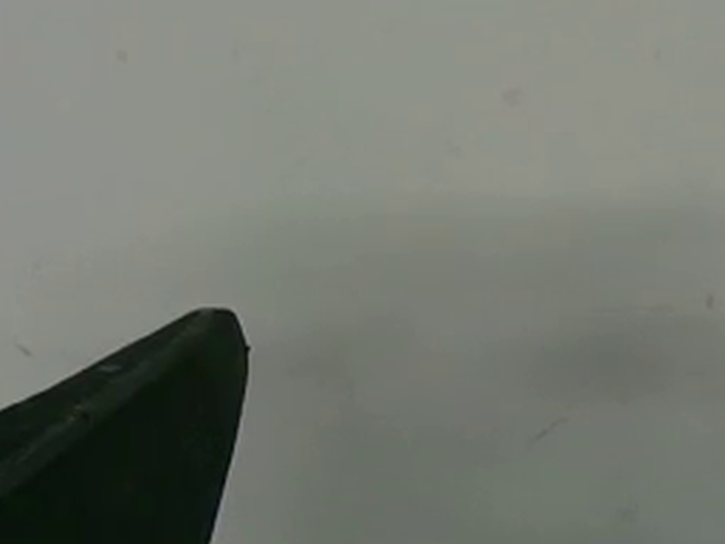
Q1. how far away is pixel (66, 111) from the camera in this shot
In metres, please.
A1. 0.302 metres

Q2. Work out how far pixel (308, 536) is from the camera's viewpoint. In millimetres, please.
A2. 266 millimetres

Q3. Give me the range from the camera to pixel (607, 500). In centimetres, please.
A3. 22.8 centimetres

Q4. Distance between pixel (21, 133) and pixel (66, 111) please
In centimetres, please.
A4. 1.7 centimetres

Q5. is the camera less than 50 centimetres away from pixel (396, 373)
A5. yes

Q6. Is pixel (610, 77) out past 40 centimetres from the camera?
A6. no

